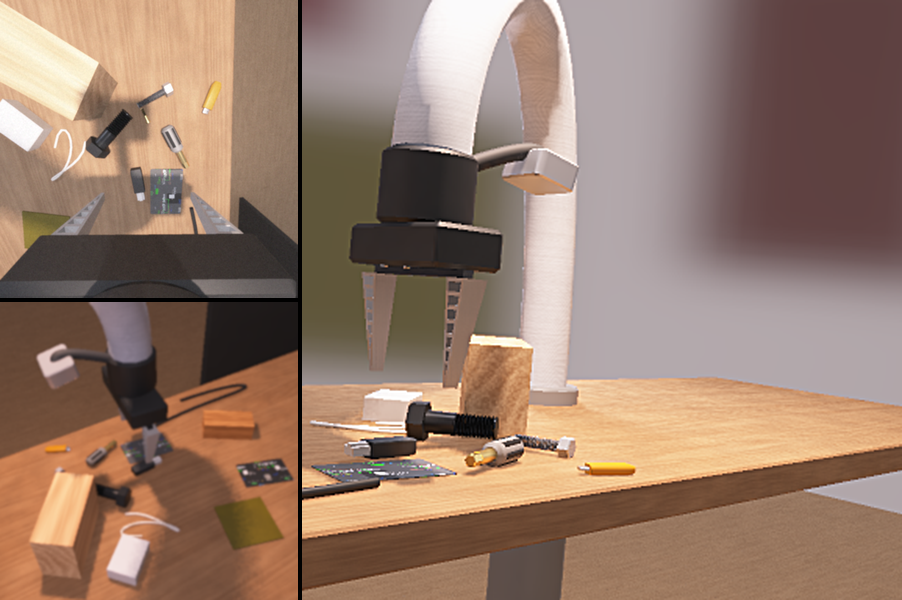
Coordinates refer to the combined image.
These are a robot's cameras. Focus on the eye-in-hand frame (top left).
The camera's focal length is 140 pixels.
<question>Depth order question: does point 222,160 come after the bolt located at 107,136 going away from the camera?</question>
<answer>Yes.</answer>
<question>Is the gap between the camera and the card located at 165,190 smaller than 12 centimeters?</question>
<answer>No.</answer>
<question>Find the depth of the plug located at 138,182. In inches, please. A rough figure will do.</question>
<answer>9 inches.</answer>
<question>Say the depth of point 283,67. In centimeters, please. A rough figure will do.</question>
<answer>106 centimeters.</answer>
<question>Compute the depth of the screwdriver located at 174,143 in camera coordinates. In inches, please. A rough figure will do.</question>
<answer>8 inches.</answer>
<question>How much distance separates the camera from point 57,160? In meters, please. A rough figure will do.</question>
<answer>0.22 meters.</answer>
